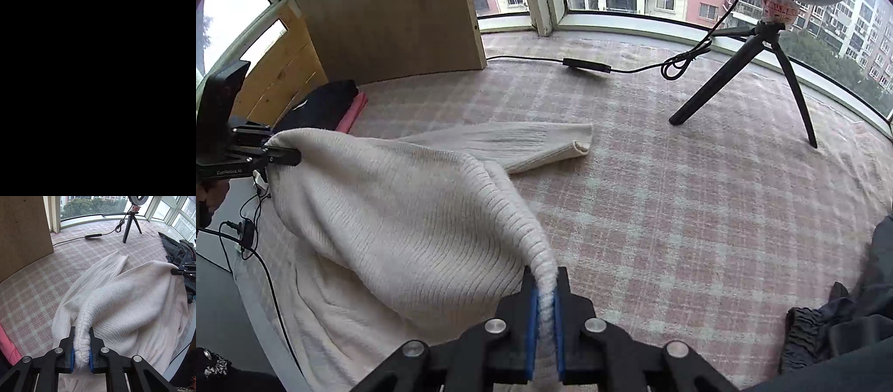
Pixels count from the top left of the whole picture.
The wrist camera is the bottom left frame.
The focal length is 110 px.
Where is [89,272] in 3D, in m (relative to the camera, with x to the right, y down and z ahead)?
(-0.026, -0.066, 0.319)

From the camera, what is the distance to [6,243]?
18.3 cm

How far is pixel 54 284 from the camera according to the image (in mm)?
284

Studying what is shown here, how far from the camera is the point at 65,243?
0.366 m

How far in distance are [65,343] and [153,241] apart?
73.4 centimetres

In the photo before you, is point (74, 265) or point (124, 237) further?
point (124, 237)

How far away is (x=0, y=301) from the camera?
0.715 ft

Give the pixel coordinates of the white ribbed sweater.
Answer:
[126,302]

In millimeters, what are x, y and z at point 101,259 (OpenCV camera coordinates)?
(15, -122, 361)

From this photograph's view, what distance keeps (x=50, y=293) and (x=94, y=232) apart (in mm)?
352

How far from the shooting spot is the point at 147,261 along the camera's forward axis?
0.431 metres

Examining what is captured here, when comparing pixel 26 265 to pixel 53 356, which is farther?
pixel 26 265

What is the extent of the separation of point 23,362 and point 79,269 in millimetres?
302

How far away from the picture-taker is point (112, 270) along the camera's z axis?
343 millimetres

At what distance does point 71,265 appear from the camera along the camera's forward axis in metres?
0.324

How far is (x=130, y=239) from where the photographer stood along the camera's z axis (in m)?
0.480

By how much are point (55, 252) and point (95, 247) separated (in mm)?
156

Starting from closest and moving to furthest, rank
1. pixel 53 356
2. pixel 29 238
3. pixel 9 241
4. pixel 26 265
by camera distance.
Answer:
pixel 53 356
pixel 9 241
pixel 29 238
pixel 26 265
